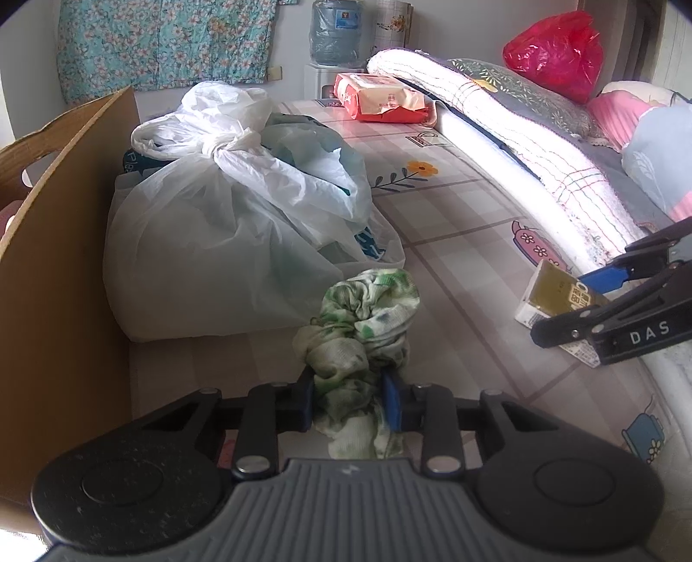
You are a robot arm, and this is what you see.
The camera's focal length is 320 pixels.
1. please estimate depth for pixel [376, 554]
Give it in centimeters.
3.8
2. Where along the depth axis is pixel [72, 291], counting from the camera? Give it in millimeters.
114
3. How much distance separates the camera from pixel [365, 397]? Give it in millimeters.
125
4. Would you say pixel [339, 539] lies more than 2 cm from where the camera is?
yep
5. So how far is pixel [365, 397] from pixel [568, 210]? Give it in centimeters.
29.6
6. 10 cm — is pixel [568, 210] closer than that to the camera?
nope
